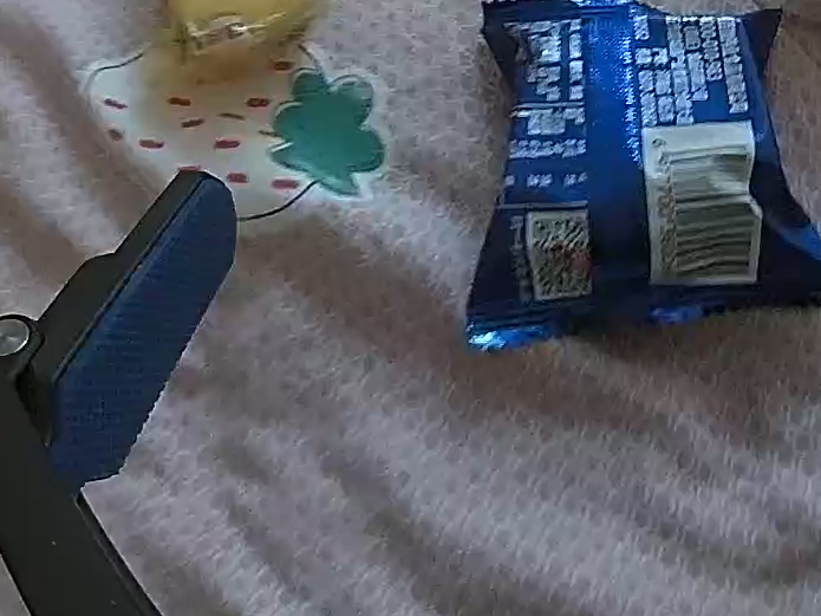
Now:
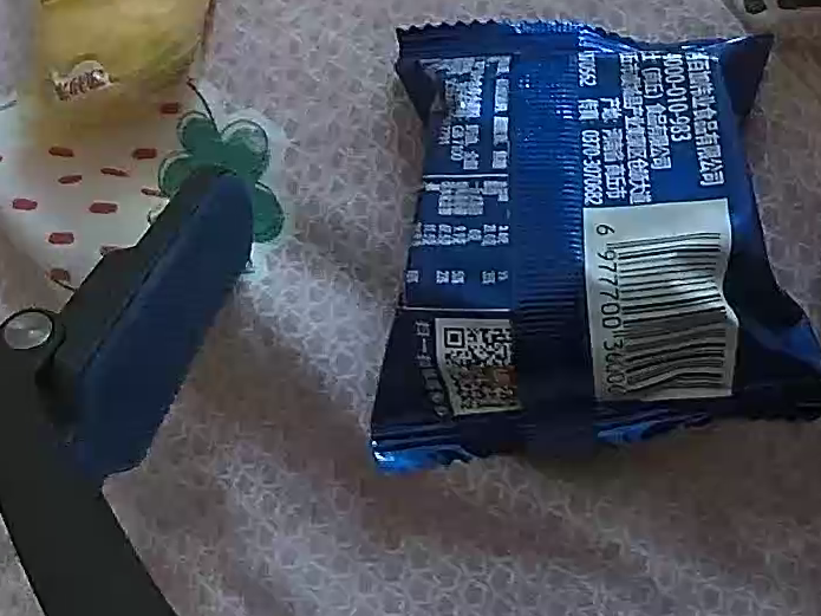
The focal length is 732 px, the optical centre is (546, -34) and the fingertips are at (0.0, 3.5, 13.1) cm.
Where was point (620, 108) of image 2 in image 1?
[668, 55]
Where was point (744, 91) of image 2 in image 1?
[760, 52]
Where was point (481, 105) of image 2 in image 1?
[560, 53]
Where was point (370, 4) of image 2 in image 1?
out of view
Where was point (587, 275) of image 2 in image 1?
[646, 176]
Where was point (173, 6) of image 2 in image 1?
out of view
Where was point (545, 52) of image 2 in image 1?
[607, 15]
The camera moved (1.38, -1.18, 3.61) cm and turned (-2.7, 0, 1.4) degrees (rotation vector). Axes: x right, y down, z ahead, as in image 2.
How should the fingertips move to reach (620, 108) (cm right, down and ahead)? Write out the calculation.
In image 1: (668, 55)
Lens distortion: small
Corrected for the turn = (668, 55) rotated by (2.7, 0, -1.4) degrees = (669, 17)
Shift in y = 17 - 108 = -91 px
Pixels from centre = 17 - (-34) = 51 px
Depth = (focal length × move down - pixels from centre × move ahead) / shift = (732 × (-1.18) - 51 × 3.61) / (-91) = (-863.76 - 184.11) / (-91) = -1047.87 / (-91) = 11.5 cm
Right of the camera = (x - centre x) × depth / focal length = (620 - 546) × 11.5 / 732 = 1.2 cm
Down from the camera = (y - centre y) × depth / focal length = (108 - (-34)) × 11.5 / 732 = 2.2 cm
Offset = (right, down, depth) - fingertips = (1.2, 2.2, 11.5) - (0.0, 3.5, 13.1) = (1.2, -1.3, -1.6) cm
Between the fingers? maybe
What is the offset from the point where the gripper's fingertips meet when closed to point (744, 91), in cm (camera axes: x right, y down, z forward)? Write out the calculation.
In image 1: (760, 52)
Lens distortion: small
Corrected for the turn = (760, 52) rotated by (2.7, 0, -1.4) degrees = (761, 12)
Shift in y = 12 - 91 = -79 px
Pixels from centre = 12 - (-34) = 46 px
Depth = (focal length × move down - pixels from centre × move ahead) / shift = (732 × (-1.18) - 46 × 3.61) / (-79) = (-863.76 - 166.06) / (-79) = -1029.82 / (-79) = 13.0 cm
Right of the camera ≈ 3.7 cm
Down from the camera ≈ 2.3 cm
Offset = (right, down, depth) - fingertips = (3.7, 2.3, 13.0) - (0.0, 3.5, 13.1) = (3.7, -1.2, -0.1) cm
Between the fingers? maybe
